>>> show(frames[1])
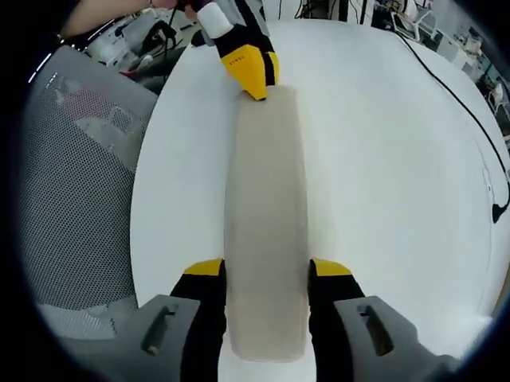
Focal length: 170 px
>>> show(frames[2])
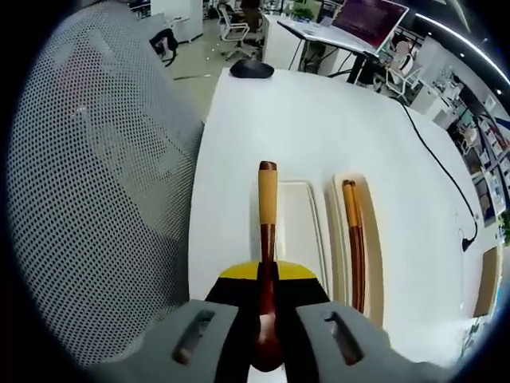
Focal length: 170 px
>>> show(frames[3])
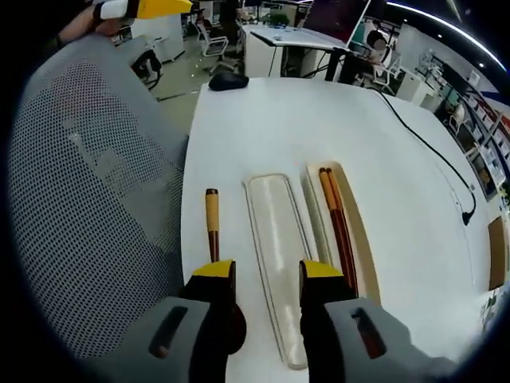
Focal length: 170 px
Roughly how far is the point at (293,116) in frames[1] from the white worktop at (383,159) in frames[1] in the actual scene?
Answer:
98 mm.
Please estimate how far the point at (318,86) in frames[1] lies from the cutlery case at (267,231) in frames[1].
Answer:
178 mm.
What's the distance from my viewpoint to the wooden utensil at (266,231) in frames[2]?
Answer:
120 mm.
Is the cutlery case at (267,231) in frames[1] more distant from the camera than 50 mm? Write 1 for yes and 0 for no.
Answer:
1
